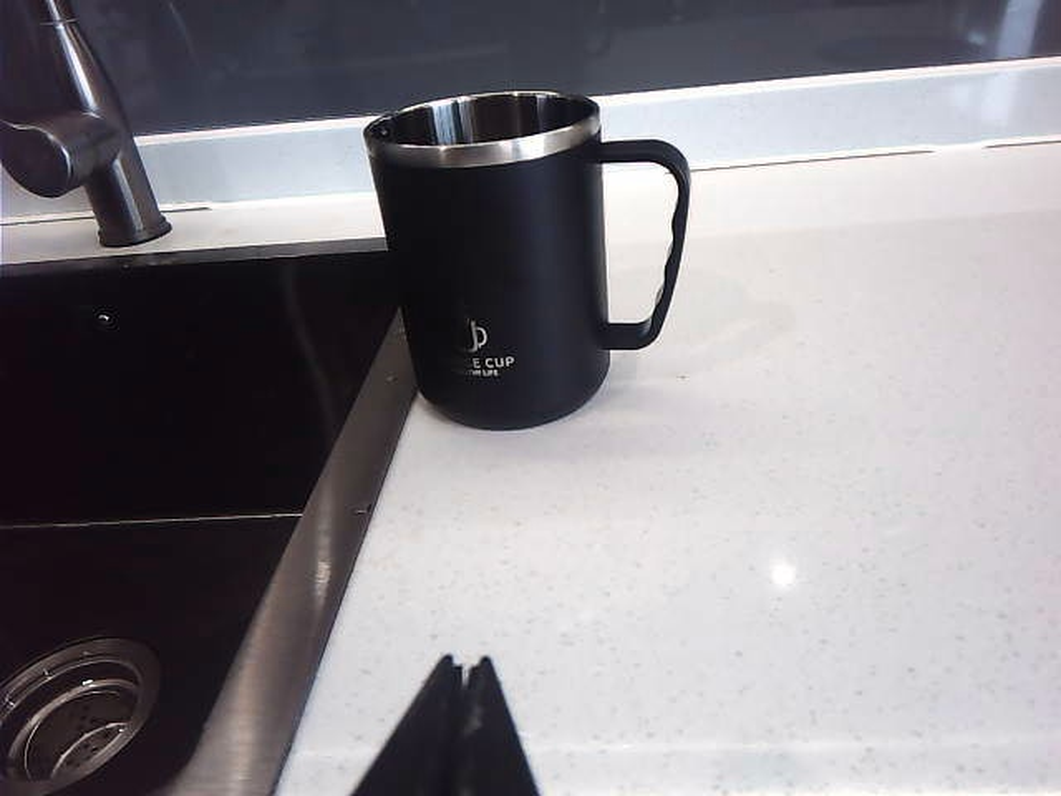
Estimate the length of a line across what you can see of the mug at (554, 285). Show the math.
Actual span ≈ 12.9 cm
Edge pixels: (513, 91), (580, 405)
Span in the image = √((580 − 513)² + (405 − 91)²) = 321 px
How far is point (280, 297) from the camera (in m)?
0.47
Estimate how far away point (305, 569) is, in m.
0.24
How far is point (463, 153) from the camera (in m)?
0.24
